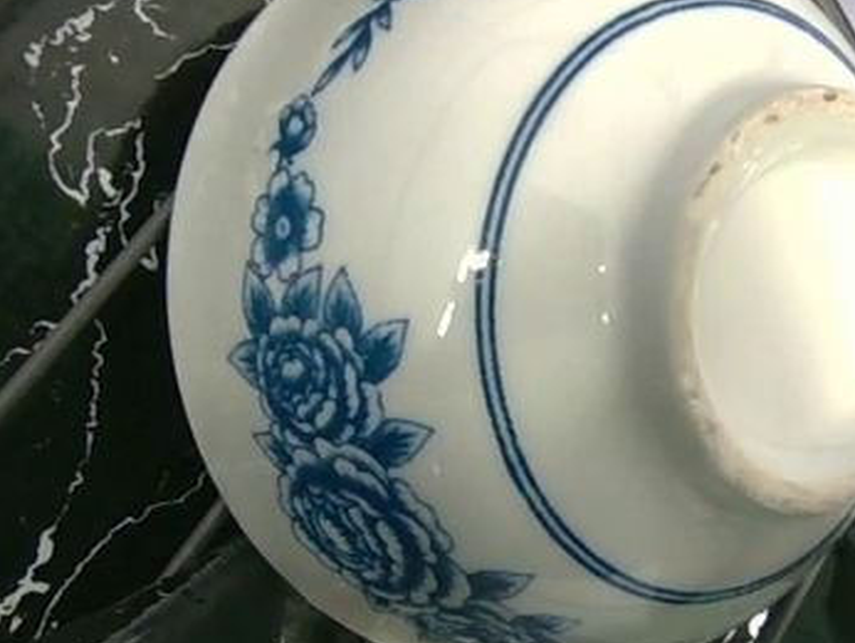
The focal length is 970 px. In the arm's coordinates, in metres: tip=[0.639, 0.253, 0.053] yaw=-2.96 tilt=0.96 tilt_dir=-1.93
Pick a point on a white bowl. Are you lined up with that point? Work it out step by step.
White bowl: pixel (564, 255)
Going straight down, the gripper lands at: (544, 554)
Offset right in the picture ≈ -0.026 m (as if seen from straight overhead; perspective puts the point's pixel right of the landing spot)
Offset up in the picture ≈ 0.041 m
Picture right, in the arm's axes = (cos(yaw), sin(yaw)) = (cos(-2.96), sin(-2.96)) = (-0.984, -0.181)
Picture up, in the arm's axes = (-sin(yaw), cos(yaw)) = (0.181, -0.984)
Move = offset right × picture right + offset up × picture up = -0.026 × (-0.984, -0.181) + 0.041 × (0.181, -0.984) = (0.033, -0.036) m
New position = tip + move = (0.639, 0.253) + (0.033, -0.036) = (0.672, 0.217) m
Distance to move = √(0.033² + (-0.036)²) = 0.049 m
Lined up (within 0.02 m)? 0.049 ≥ 0.02, so no
